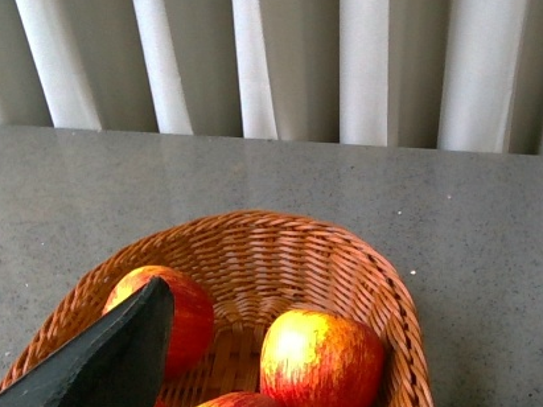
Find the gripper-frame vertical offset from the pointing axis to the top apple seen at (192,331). Move 17.9 cm down.
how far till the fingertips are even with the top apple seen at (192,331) Something like 16.8 cm.
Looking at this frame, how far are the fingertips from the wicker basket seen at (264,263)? Close to 33.8 cm.
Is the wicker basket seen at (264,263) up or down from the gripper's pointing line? You'd move down.
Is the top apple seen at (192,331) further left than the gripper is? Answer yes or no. yes
